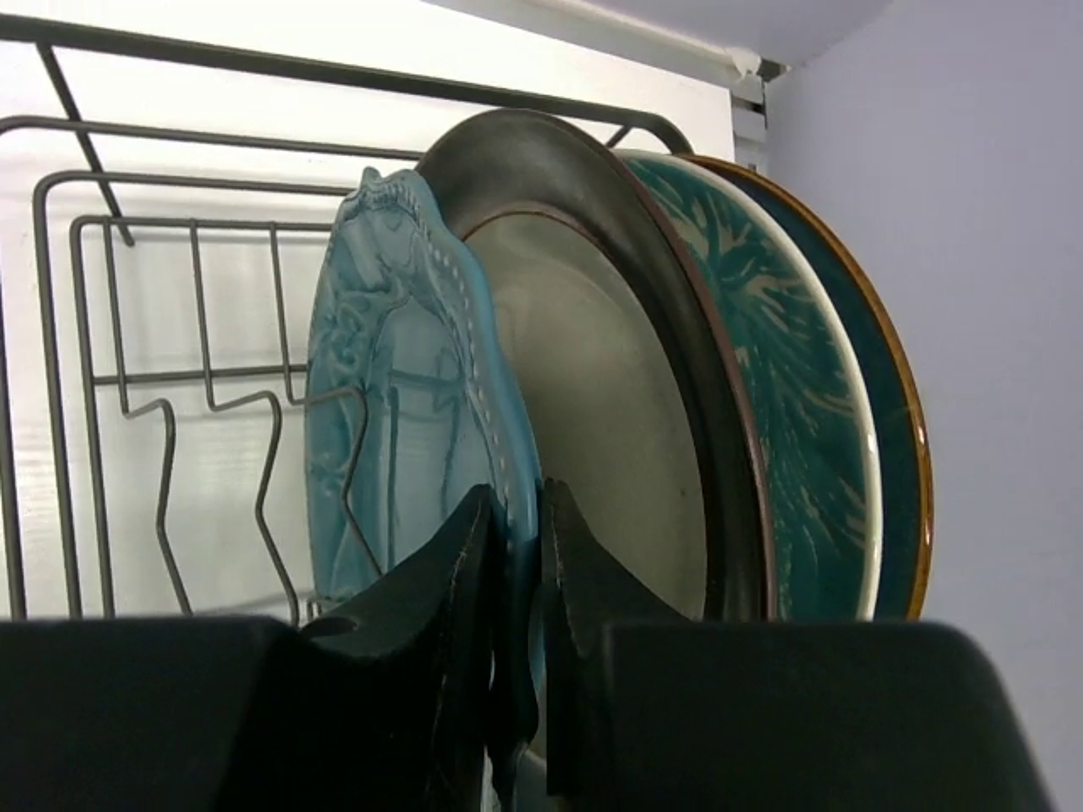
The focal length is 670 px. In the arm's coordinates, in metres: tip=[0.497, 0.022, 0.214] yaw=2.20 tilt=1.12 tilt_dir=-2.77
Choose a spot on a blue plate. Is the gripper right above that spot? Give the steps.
Blue plate: at (403, 345)
Going straight down, the gripper lands at: (410, 510)
Offset right in the picture ~ -0.010 m
Offset up in the picture ~ 0.051 m
Picture right, in the arm's axes = (cos(yaw), sin(yaw)) = (cos(2.20), sin(2.20)) = (-0.589, 0.808)
Picture up, in the arm's axes = (-sin(yaw), cos(yaw)) = (-0.808, -0.589)
Move = offset right * picture right + offset up * picture up = -0.010 * (-0.589, 0.808) + 0.051 * (-0.808, -0.589) = (-0.035, -0.038) m
Goal = tip + move = (0.497, 0.022) + (-0.035, -0.038) = (0.462, -0.016) m
Length of the move = sqrt((-0.035)**2 + (-0.038)**2) = 0.052 m
Lined up (within 0.02 m)? 0.052 >= 0.02, so no
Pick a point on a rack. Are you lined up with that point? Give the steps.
Rack: at (43, 34)
Going straight down, the gripper lands at: (410, 510)
Offset right in the picture ~ -0.110 m
Offset up in the picture ~ 0.121 m
Picture right, in the arm's axes = (cos(yaw), sin(yaw)) = (cos(2.20), sin(2.20)) = (-0.589, 0.808)
Picture up, in the arm's axes = (-sin(yaw), cos(yaw)) = (-0.808, -0.589)
Move = offset right * picture right + offset up * picture up = -0.110 * (-0.589, 0.808) + 0.121 * (-0.808, -0.589) = (-0.033, -0.160) m
Goal = tip + move = (0.497, 0.022) + (-0.033, -0.160) = (0.464, -0.138) m
Length of the move = sqrt((-0.033)**2 + (-0.160)**2) = 0.163 m
Lined up (within 0.02 m)? 0.163 >= 0.02, so no
